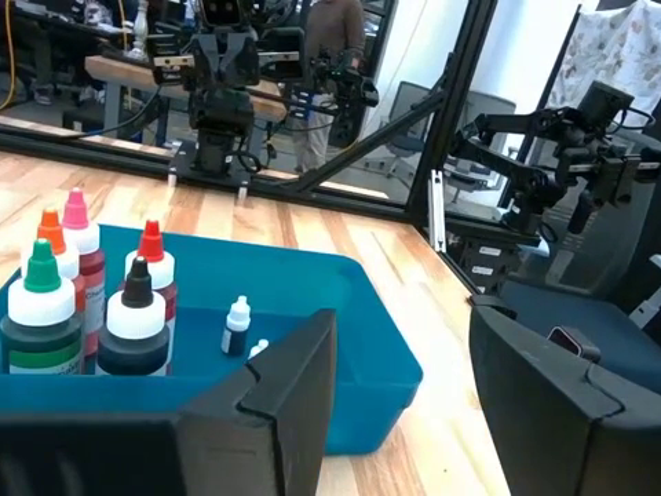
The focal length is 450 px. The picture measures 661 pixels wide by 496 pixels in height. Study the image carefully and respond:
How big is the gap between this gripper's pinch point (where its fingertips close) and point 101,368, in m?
0.197

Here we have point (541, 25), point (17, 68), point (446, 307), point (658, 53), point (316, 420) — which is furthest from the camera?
point (17, 68)

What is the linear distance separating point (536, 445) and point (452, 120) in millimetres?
737

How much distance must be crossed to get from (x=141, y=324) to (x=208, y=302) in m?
0.189

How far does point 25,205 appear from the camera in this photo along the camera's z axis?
0.531 metres

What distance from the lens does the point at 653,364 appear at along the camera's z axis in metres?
1.156

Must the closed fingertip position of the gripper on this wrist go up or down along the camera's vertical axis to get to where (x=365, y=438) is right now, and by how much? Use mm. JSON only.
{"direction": "down", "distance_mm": 107}

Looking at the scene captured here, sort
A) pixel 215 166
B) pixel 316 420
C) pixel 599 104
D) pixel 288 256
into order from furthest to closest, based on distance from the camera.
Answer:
pixel 599 104, pixel 215 166, pixel 288 256, pixel 316 420

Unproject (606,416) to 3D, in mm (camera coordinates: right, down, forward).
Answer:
(36, 22, 55)

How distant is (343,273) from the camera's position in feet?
1.438

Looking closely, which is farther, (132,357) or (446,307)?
(446,307)

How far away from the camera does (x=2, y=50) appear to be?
146.04 inches

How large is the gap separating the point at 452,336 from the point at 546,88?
299.4cm

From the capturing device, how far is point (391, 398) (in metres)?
0.277

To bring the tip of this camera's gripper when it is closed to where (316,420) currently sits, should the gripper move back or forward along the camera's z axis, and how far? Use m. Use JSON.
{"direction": "back", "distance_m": 0.026}

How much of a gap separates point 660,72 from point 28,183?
2695 millimetres

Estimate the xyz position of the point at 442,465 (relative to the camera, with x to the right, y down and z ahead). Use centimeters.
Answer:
(8.0, 15.5, 31.1)

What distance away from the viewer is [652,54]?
7.187 feet

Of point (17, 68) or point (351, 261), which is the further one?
point (17, 68)

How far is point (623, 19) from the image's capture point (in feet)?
7.938

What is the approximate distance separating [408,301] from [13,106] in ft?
13.553

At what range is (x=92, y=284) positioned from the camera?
30.7cm

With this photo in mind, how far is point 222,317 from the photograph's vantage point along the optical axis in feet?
1.368

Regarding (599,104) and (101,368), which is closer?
(101,368)

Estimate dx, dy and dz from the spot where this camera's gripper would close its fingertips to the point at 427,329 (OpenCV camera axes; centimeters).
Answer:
(8.8, 7.0, 37.4)

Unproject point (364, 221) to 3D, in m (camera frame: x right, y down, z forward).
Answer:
(0.060, -0.046, 0.775)
